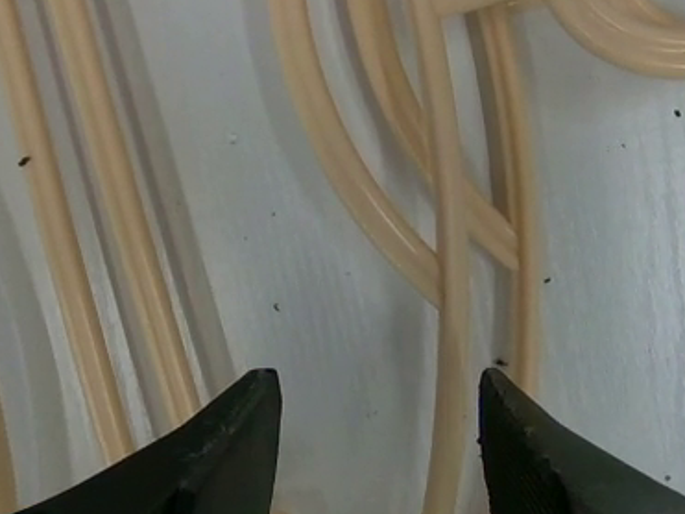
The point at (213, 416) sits 11 cm from the camera.
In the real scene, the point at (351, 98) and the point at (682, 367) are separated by 11 cm, point to point.
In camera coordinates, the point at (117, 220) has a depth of 19 cm.
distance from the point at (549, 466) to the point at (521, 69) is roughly 12 cm
